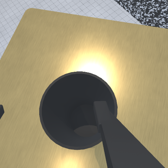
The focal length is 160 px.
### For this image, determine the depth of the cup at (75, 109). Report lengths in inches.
Depth: 11.3 in.

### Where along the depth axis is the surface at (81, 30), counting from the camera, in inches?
Its depth is about 13.7 in.

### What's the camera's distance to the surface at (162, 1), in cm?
Roughly 118.0 cm.

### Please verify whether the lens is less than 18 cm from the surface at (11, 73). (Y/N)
N

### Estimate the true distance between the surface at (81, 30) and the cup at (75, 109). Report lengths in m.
Estimated: 0.172 m.

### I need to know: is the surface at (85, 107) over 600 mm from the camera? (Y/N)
N

